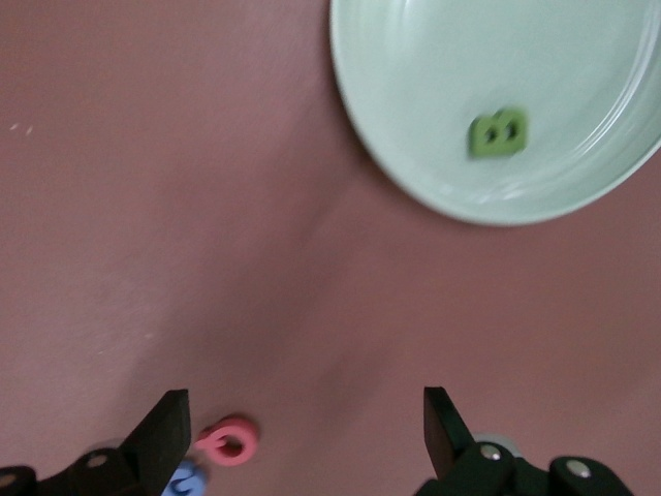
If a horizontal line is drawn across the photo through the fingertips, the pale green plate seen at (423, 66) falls above it.
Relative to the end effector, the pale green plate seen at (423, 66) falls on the right.
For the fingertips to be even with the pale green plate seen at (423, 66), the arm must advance 2.6 in.
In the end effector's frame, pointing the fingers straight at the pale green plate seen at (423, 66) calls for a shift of 2.4 in right and 5.9 in up.
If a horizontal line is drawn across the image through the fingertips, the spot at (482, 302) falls above it.
